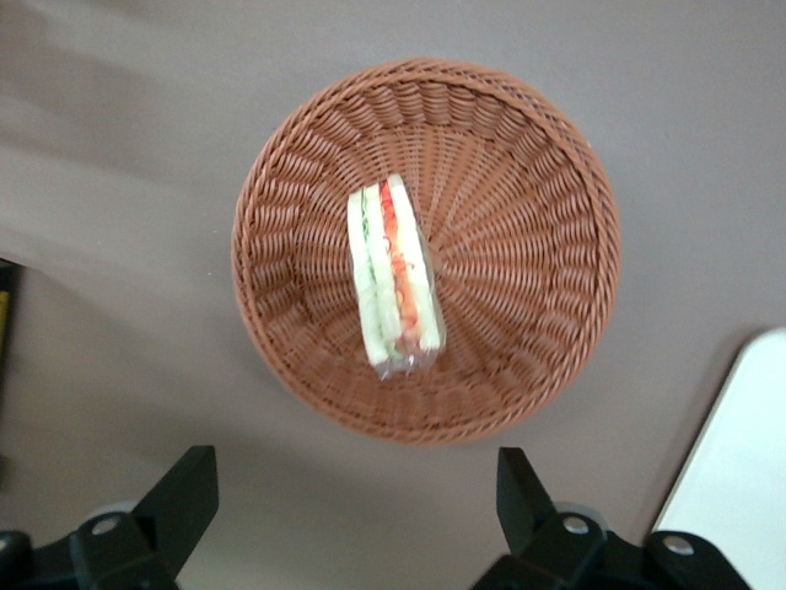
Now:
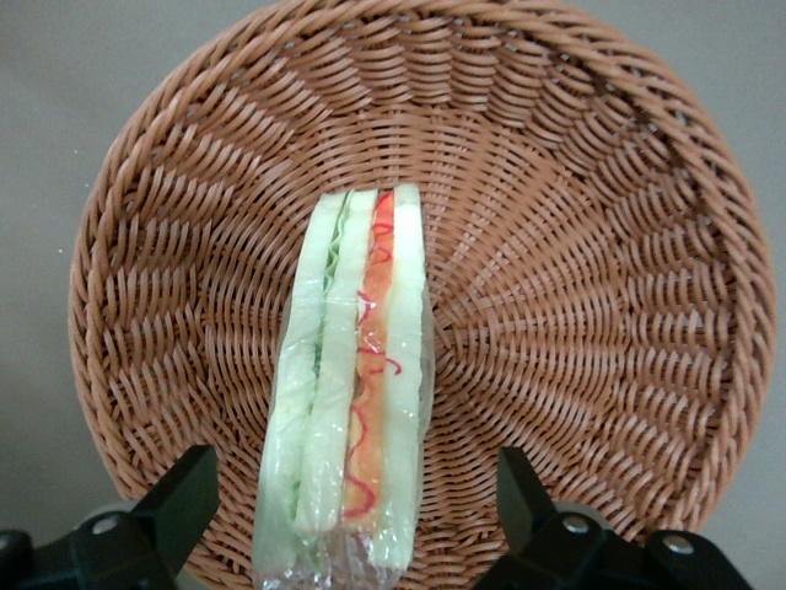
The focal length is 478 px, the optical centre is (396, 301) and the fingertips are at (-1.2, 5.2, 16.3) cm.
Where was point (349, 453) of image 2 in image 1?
[399, 307]
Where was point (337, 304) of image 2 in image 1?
[374, 245]
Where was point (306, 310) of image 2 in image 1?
[359, 252]
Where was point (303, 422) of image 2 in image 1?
[374, 300]
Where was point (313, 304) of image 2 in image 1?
[362, 249]
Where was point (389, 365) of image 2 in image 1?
[408, 265]
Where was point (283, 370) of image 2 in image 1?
[357, 283]
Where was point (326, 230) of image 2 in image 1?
[357, 212]
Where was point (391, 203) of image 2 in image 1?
[387, 187]
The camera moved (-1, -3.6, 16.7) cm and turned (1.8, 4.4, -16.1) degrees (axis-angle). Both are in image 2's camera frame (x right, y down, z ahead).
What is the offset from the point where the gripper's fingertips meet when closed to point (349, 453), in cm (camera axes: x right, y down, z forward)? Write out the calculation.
In image 1: (399, 307)
Lens distortion: small
Corrected for the turn = (399, 307) rotated by (-1.8, -4.4, 16.1) degrees = (359, 317)
Shift in y = 317 - 453 = -136 px
Pixels from centre = 317 - 301 = 16 px
Depth = (focal length * move down - pixels from centre * move ahead) / shift = (478 * (-3.6) - 16 * 16.7) / (-136) = (-1720.8 - 267.2) / (-136) = -1988 / (-136) = 14.6 cm
Right of the camera = (x - centre x) * depth / focal length = (349 - 396) * 14.6 / 478 = -1.4 cm
Down from the camera = (y - centre y) * depth / focal length = (453 - 301) * 14.6 / 478 = 4.6 cm
Offset = (right, down, depth) - fingertips = (-1.4, 4.6, 14.6) - (-1.2, 5.2, 16.3) = (-0.2, -0.6, -1.7) cm
Between the fingers? yes
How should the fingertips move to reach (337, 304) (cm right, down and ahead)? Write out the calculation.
In image 1: (374, 245)
Lens distortion: small
Corrected for the turn = (374, 245) rotated by (-1.8, -4.4, 16.1) degrees = (352, 251)
Shift in y = 251 - 304 = -53 px
Pixels from centre = 251 - 301 = -50 px
Depth = (focal length * move down - pixels from centre * move ahead) / shift = (478 * (-3.6) - (-50) * 16.7) / (-53) = (-1720.8 - (-835)) / (-53) = -885.8 / (-53) = 16.7 cm
Right of the camera = (x - centre x) * depth / focal length = (337 - 396) * 16.7 / 478 = -2.1 cm
Down from the camera = (y - centre y) * depth / focal length = (304 - 301) * 16.7 / 478 = 0.1 cm
Offset = (right, down, depth) - fingertips = (-2.1, 0.1, 16.7) - (-1.2, 5.2, 16.3) = (-0.9, -5.1, 0.4) cm
Between the fingers? no
